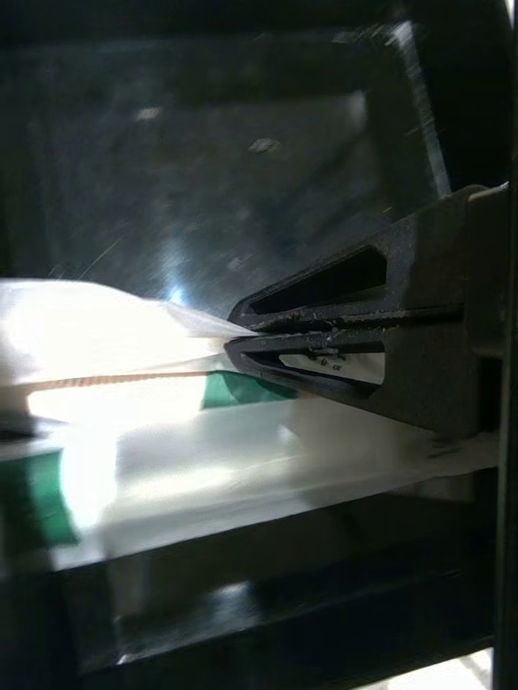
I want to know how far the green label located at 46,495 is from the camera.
Estimated at 129 mm.
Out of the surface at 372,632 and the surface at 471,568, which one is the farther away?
I think the surface at 471,568.
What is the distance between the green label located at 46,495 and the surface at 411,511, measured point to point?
Around 113 mm, point to point.
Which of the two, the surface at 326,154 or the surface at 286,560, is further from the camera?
the surface at 326,154
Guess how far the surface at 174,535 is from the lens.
I'd say 138 mm.
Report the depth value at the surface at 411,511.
150 mm, roughly.
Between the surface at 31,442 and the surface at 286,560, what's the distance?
About 86 mm.
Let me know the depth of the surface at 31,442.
It's about 134 mm away.
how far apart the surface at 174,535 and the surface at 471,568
Around 97 mm, point to point.
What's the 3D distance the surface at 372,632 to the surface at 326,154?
Looks like 152 mm.
